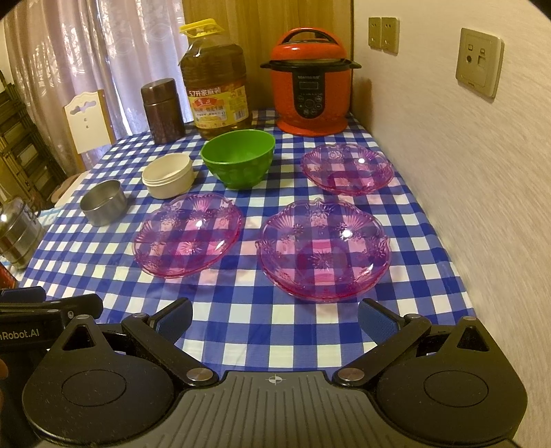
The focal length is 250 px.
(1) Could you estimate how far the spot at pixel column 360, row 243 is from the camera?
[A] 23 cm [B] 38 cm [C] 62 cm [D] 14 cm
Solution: B
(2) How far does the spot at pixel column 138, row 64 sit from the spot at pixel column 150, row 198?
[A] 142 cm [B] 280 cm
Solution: A
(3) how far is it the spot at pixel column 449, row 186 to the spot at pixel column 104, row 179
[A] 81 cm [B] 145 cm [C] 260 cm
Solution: A
